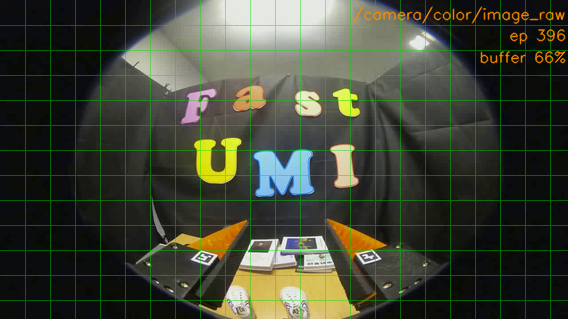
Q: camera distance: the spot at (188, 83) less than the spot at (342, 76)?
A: nope
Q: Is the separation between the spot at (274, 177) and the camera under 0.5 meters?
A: nope
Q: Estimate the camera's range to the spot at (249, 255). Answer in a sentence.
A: The spot at (249, 255) sits 0.541 meters from the camera.
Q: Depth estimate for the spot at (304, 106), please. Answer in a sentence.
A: Seen from the camera, the spot at (304, 106) lies at a depth of 0.944 meters.
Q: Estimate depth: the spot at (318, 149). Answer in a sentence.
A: The spot at (318, 149) appears at a camera distance of 0.888 meters.
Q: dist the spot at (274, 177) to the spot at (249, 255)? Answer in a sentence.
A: A string stretched from the spot at (274, 177) to the spot at (249, 255) would measure 0.524 meters.
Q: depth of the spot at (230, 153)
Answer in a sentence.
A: The spot at (230, 153) sits 0.870 meters from the camera.
